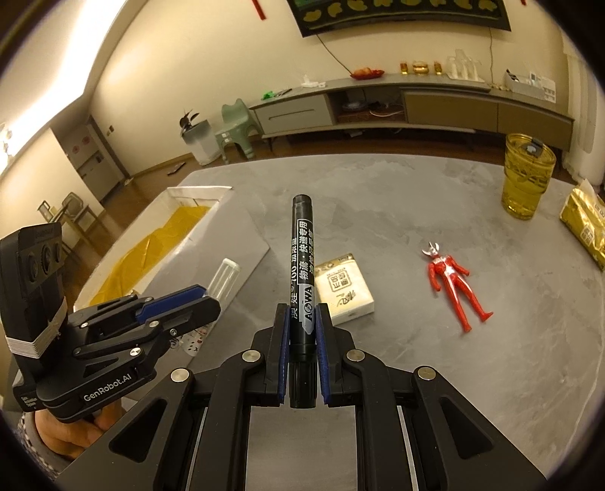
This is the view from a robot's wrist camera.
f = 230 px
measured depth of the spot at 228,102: 1.9 m
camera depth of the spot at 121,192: 3.7 m
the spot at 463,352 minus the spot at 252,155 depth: -1.7 m
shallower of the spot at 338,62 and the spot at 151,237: the spot at 151,237
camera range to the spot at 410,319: 0.2 m
